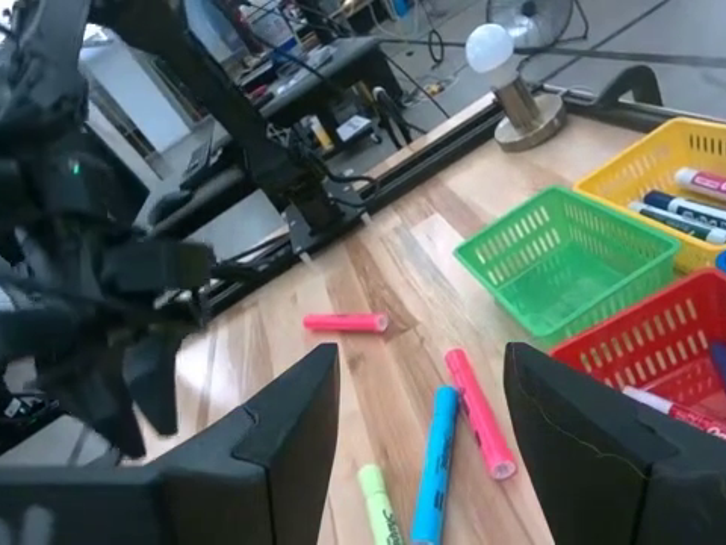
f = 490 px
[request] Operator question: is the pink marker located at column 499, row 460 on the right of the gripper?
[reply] yes
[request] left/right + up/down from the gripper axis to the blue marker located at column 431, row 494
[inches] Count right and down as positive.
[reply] (1, 8)
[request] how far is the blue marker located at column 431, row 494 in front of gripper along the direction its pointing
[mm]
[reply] 154
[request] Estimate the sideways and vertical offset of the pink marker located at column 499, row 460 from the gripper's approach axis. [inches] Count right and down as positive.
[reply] (3, 7)
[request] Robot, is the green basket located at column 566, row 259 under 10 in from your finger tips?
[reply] no
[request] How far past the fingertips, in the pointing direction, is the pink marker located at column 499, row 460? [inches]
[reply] 6
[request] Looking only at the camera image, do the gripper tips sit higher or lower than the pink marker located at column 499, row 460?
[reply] higher
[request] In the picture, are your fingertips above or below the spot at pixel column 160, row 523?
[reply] above
